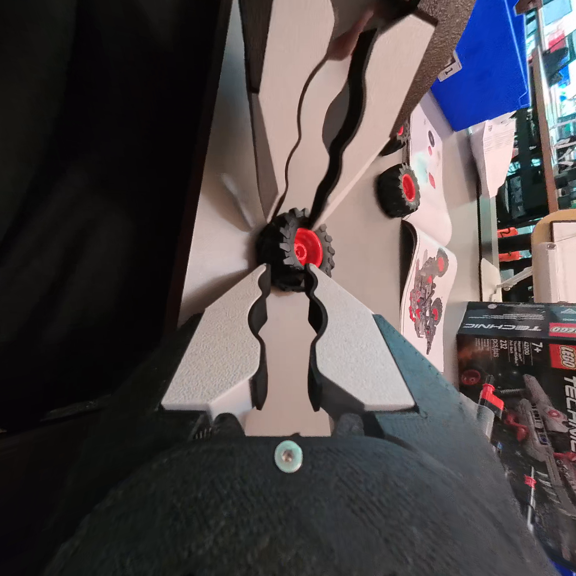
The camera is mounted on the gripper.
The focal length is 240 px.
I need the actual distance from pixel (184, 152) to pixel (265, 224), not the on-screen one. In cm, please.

Just about 8.2 centimeters.

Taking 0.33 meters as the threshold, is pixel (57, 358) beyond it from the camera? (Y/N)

N.

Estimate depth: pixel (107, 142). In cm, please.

About 15.8 centimeters from the camera.

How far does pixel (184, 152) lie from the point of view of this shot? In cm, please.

Depth: 17.8 centimeters.

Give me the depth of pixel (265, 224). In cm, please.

Approximately 17.1 centimeters.

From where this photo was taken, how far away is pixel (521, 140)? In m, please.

The camera is 1.622 meters from pixel (521, 140).

